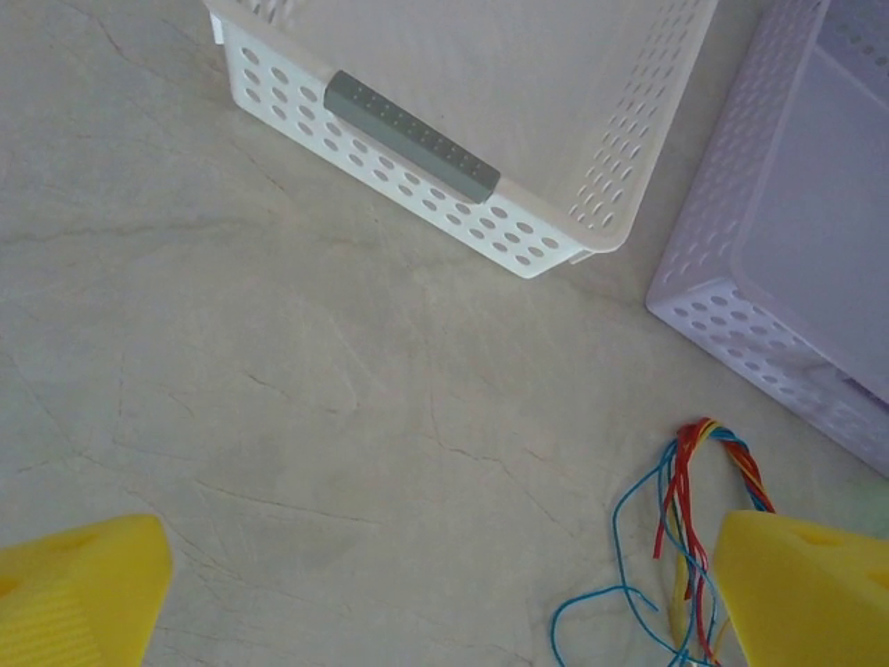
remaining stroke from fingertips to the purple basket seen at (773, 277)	0.293m.
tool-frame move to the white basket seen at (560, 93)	Right 0.081m, then up 0.059m, then forward 0.319m.
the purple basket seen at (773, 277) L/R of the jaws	Right.
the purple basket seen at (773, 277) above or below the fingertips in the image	Above.
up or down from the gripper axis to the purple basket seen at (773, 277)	Down.
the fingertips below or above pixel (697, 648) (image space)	Above.
